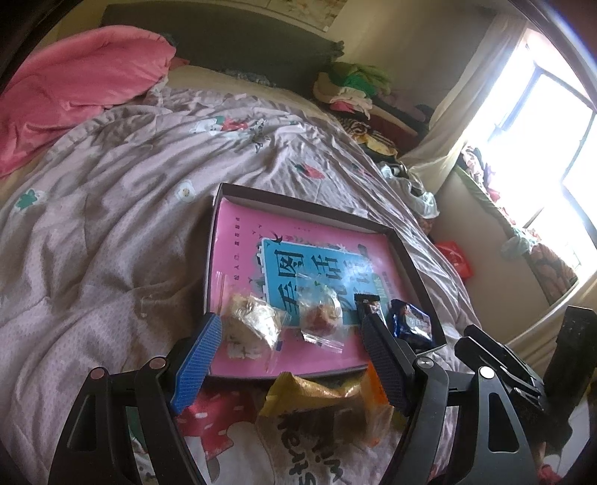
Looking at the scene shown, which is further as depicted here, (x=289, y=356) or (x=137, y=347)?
(x=289, y=356)

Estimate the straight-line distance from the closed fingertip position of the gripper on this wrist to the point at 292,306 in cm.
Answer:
10.5

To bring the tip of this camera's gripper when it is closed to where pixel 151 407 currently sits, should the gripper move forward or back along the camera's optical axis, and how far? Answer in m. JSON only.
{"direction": "back", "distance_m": 0.083}

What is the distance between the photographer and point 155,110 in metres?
0.337

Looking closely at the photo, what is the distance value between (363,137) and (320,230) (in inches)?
56.06

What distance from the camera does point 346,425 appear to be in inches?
6.07

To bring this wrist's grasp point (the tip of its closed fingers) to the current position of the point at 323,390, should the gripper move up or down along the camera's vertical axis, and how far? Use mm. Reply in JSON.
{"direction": "down", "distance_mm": 65}

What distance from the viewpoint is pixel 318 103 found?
4.940ft

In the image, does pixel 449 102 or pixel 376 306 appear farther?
pixel 449 102

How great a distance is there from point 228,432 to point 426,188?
191.0 cm

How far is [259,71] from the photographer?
138.8cm

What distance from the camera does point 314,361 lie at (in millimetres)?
202

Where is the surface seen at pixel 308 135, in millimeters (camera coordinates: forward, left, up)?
(674, -48, 388)

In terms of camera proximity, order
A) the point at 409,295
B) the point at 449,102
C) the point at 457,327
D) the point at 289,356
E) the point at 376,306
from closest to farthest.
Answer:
the point at 289,356 → the point at 376,306 → the point at 409,295 → the point at 457,327 → the point at 449,102

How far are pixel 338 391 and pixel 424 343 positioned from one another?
15.3cm

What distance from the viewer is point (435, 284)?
36.9 centimetres

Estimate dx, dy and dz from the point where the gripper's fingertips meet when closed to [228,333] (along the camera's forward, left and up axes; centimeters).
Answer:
(4.8, 5.4, -3.0)

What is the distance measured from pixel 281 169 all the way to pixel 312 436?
432 mm

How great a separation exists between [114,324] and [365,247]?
34.7 centimetres

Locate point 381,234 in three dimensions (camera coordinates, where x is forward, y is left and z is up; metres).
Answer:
(0.380, -0.153, 0.037)

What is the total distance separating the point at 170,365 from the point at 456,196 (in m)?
1.969

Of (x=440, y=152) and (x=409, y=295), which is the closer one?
(x=409, y=295)

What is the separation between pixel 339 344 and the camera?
0.735 ft

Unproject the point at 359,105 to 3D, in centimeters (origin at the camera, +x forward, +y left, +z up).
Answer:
(135.2, -47.4, 107.6)

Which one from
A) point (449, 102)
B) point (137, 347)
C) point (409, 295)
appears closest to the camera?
point (137, 347)

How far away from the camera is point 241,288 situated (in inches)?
8.80

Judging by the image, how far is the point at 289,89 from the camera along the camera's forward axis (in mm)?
1552
